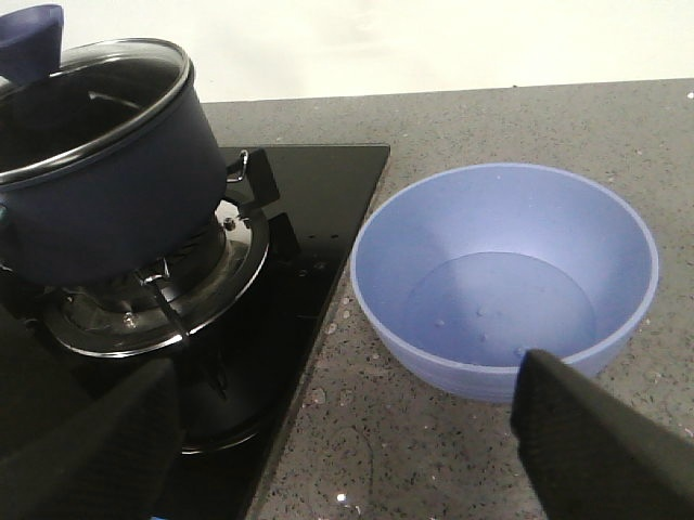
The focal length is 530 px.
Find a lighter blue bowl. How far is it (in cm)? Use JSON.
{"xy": [504, 277], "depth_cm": 33.2}
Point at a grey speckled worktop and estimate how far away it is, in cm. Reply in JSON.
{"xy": [519, 120], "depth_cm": 48.5}
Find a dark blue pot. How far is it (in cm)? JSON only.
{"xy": [103, 206], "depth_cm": 29.4}
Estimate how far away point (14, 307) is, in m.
0.427
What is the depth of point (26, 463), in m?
0.074
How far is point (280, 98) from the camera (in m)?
0.617
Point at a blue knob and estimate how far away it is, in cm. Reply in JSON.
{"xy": [29, 34], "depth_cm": 28.6}
